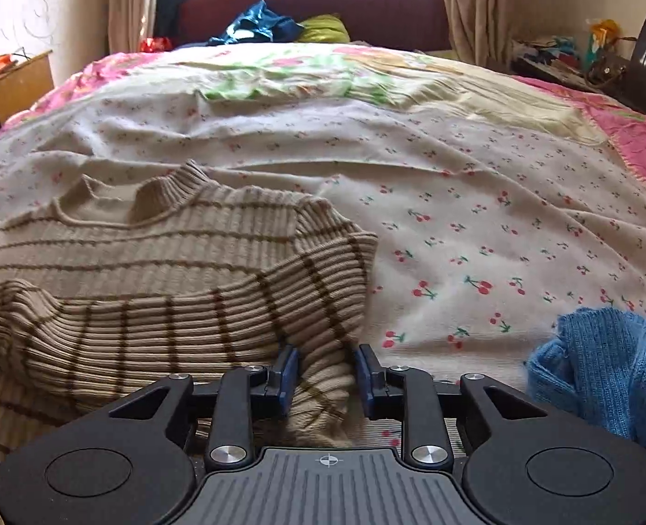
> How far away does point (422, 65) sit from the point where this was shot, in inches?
roughly 27.7 in
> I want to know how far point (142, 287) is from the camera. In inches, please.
roughly 7.6 in
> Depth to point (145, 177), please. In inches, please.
roughly 11.9 in
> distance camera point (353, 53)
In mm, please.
roughly 772 mm
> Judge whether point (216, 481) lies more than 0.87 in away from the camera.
yes
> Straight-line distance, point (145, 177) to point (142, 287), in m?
roughly 0.159 m
